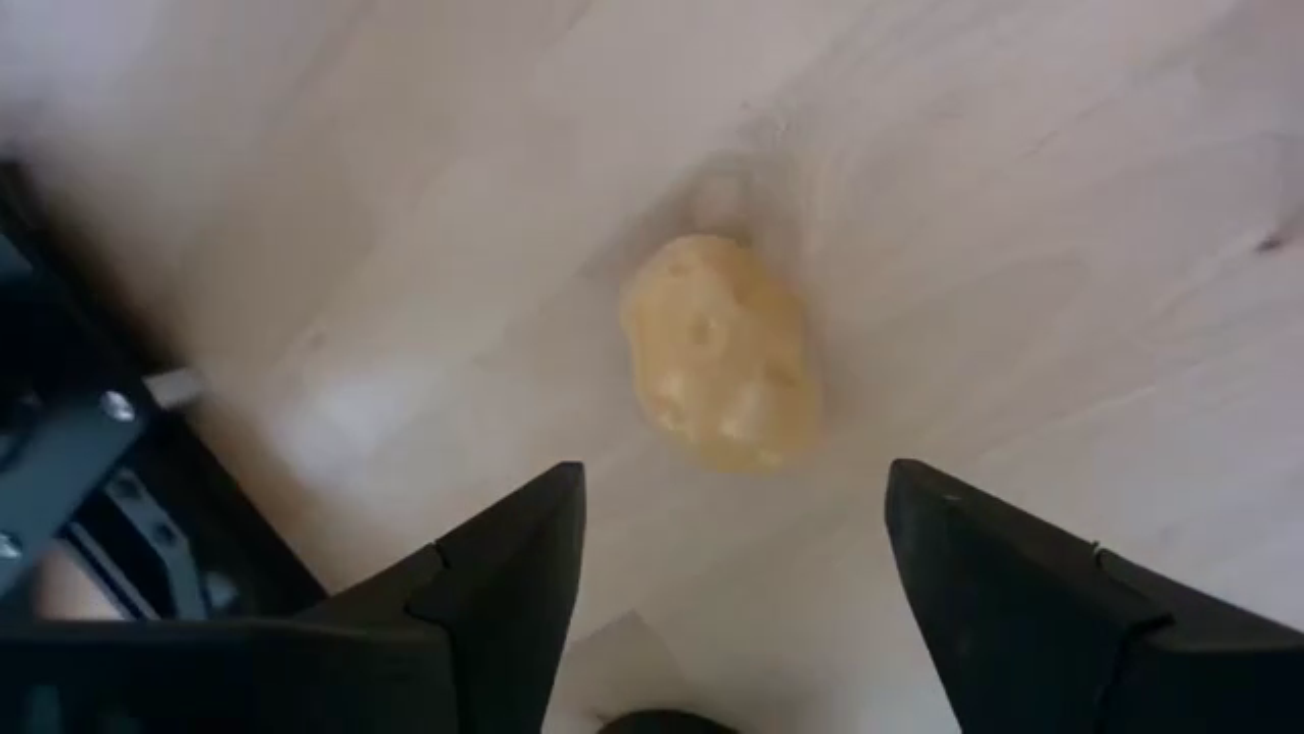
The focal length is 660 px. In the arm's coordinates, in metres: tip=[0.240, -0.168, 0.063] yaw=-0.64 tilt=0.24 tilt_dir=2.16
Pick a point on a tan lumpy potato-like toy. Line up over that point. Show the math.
Tan lumpy potato-like toy: at (724, 378)
Going straight down, the gripper lands at: (745, 412)
Offset right in the picture ≈ -0.005 m
Offset up in the picture ≈ 0.008 m
Picture right, in the arm's axes = (cos(yaw), sin(yaw)) = (cos(-0.64), sin(-0.64)) = (0.802, -0.597)
Picture up, in the arm's axes = (-sin(yaw), cos(yaw)) = (0.597, 0.802)
Move = offset right × picture right + offset up × picture up = -0.005 × (0.802, -0.597) + 0.008 × (0.597, 0.802) = (0.001, 0.009) m
Target = tip + move = (0.240, -0.168) + (0.001, 0.009) = (0.241, -0.159) m
Distance to move = √(0.001² + 0.009²) = 0.009 m
Already lined up (within 0.02 m)? 0.009 < 0.02, so yes
